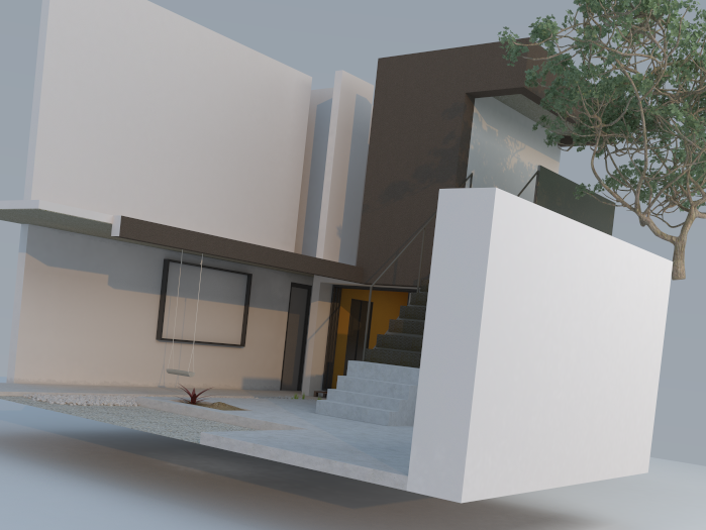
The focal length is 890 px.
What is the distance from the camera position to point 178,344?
14.3 meters

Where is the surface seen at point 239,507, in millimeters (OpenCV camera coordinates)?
(-1117, 2392, 8596)

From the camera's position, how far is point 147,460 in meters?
10.8

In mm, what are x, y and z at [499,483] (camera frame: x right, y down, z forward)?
(1171, 1737, 7026)

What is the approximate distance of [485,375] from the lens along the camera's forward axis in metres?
6.75

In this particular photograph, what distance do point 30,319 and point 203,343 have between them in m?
3.34

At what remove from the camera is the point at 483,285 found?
6691 millimetres

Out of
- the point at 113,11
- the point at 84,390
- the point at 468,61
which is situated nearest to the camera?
the point at 84,390

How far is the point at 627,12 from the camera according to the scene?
34.2 ft

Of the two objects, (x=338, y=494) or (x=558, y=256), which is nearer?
(x=558, y=256)

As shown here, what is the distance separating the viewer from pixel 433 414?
6786 millimetres

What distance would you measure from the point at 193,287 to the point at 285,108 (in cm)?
384

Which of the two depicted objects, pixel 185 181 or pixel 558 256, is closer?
pixel 558 256

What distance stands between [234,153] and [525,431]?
923 cm

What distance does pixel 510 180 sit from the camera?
616 inches

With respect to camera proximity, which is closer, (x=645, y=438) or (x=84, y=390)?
(x=645, y=438)

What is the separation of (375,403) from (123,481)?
3.44 meters

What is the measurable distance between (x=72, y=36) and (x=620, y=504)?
32.1ft

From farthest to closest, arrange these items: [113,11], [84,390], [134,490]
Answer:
[113,11] > [84,390] > [134,490]

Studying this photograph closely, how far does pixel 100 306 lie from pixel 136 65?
3.64 m

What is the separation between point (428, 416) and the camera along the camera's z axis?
22.3 ft

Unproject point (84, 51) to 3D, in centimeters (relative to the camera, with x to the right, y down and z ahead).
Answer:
(-379, -299, 1283)

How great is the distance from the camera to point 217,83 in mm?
14932
